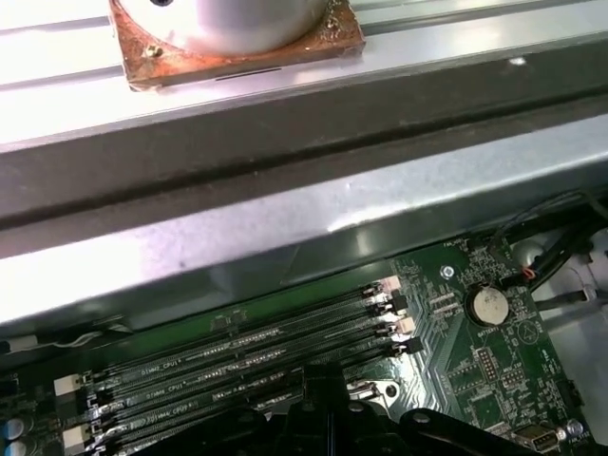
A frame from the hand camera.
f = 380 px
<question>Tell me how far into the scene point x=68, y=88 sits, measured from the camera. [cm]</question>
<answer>22.6 cm</answer>
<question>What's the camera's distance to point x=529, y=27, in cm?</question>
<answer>28.7 cm</answer>
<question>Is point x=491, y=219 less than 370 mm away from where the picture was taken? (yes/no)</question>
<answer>Yes</answer>
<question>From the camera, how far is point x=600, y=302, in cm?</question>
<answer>22.9 cm</answer>
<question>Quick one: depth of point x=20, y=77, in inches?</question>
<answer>8.8 in</answer>
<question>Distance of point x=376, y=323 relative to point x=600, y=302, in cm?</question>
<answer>15.2 cm</answer>
